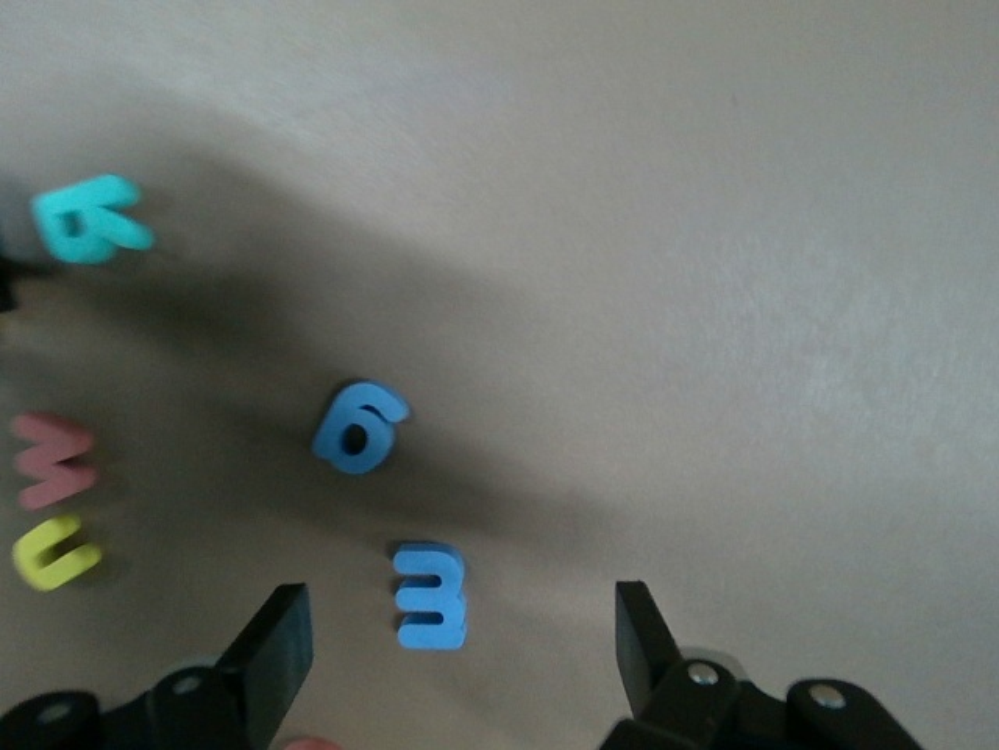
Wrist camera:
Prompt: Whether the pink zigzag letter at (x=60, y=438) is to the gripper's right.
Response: No.

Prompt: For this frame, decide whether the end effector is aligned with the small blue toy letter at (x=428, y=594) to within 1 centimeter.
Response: No.

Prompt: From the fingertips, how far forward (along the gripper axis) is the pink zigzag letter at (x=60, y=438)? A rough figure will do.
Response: Roughly 6 centimeters.

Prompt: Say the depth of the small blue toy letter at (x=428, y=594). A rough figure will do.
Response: Roughly 21 centimeters.

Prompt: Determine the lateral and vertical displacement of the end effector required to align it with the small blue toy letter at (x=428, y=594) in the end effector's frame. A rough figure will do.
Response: Left by 2 centimeters, then down by 2 centimeters.

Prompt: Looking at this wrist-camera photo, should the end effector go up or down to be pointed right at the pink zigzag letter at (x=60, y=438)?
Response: Up.

